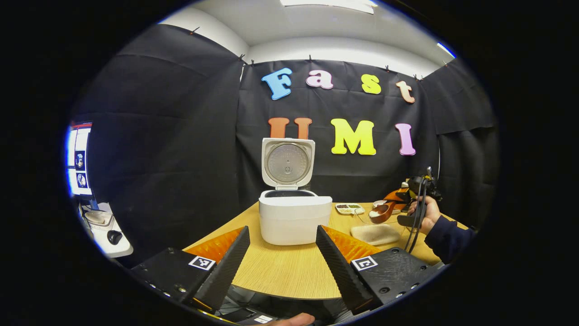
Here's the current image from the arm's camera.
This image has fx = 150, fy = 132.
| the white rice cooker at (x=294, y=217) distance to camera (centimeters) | 37.8 |
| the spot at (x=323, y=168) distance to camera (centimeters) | 101.1 |
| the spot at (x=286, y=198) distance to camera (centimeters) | 41.5 |
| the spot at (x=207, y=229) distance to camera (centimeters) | 76.6 |
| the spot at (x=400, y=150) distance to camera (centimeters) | 88.9 |
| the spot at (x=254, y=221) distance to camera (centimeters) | 58.1 |
